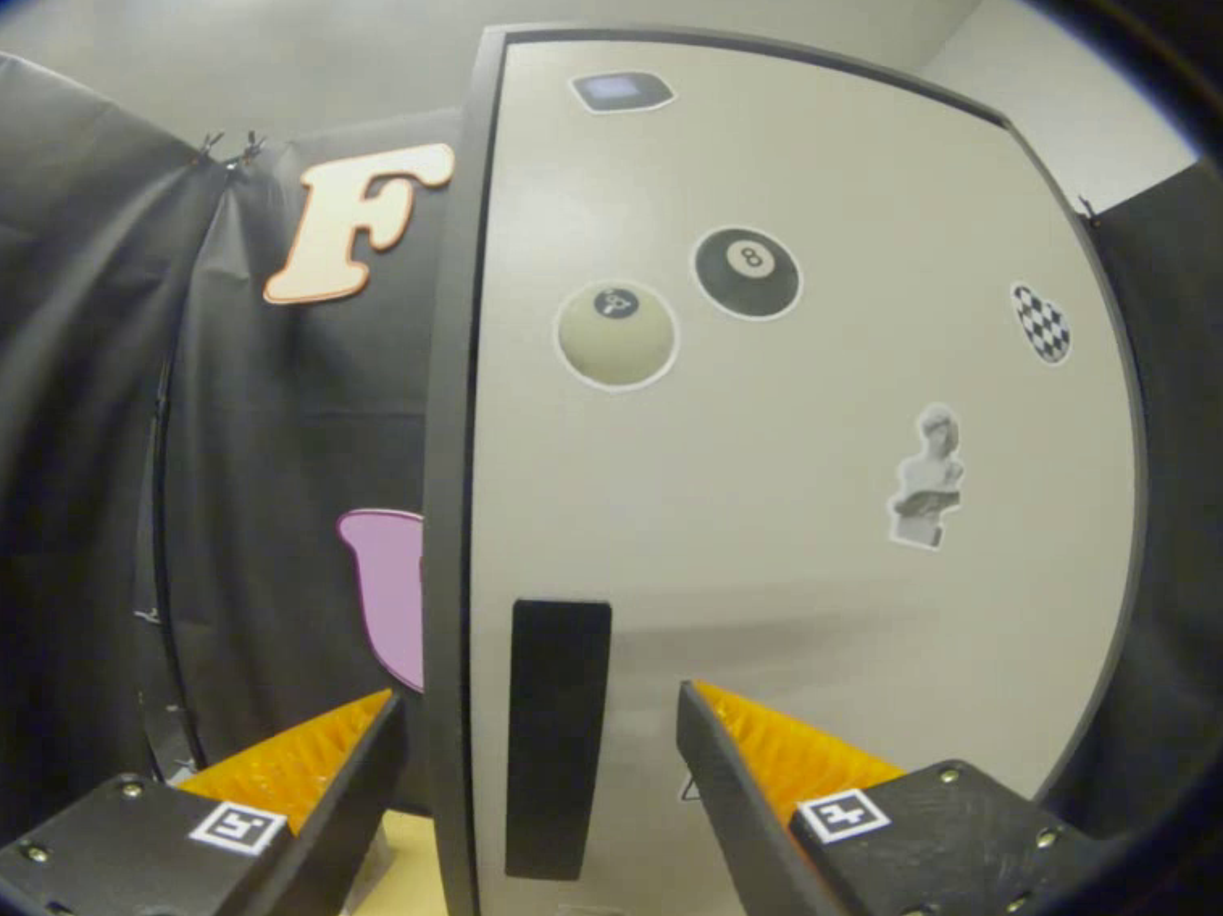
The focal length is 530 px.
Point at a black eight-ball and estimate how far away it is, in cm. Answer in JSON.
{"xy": [746, 273], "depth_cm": 18.1}
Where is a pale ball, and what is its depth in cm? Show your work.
Position in the image: (617, 336)
Endpoints: (557, 340), (675, 331)
Size in the image = √((675 − 557)² + (340 − 331)²) = 118 px
Real size ≈ 4.4 cm
Depth = focal length × real size ÷ size in the image = 530 × 4.4 ÷ 118 = 19.8 cm
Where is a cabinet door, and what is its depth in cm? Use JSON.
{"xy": [791, 531], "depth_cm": 17.7}
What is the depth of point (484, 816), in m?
0.18
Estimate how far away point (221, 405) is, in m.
0.71
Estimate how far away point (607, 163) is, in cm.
18.9
